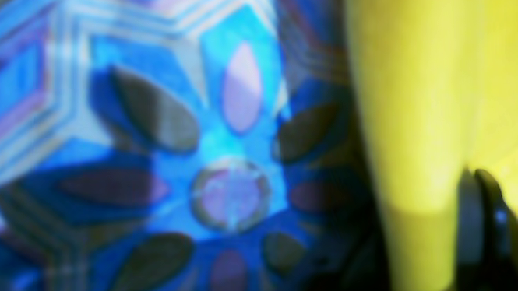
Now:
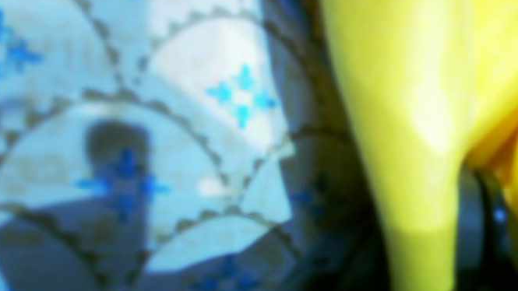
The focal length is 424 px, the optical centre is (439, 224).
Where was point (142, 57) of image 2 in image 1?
out of view
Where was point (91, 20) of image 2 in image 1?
out of view
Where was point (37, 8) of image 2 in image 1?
out of view
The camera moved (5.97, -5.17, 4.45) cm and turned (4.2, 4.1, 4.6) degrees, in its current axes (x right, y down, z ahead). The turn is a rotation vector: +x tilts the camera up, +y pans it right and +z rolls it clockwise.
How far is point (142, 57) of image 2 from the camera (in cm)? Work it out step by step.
Same point in image 1: out of view, so can't triangulate
Estimated depth ~ 7.8 cm
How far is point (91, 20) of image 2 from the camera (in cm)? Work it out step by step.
Same point in image 1: out of view, so can't triangulate
Estimated depth ~ 7.3 cm
